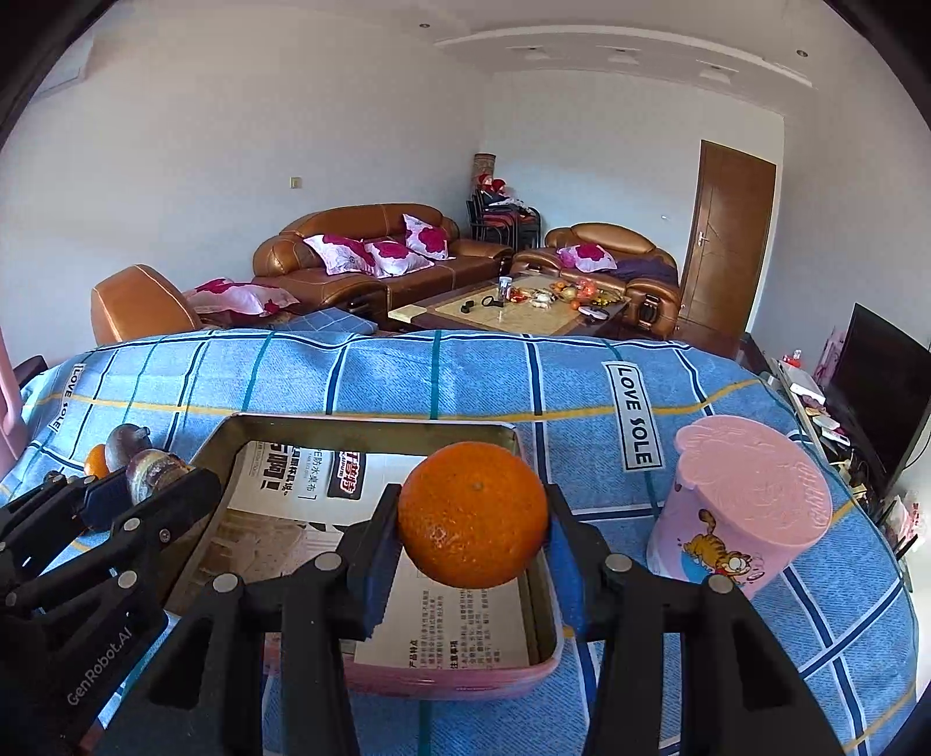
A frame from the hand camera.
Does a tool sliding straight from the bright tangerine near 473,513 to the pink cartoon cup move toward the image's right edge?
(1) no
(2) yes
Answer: 2
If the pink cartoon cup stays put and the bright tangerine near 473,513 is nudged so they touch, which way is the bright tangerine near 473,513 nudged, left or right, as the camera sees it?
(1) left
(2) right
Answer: 2
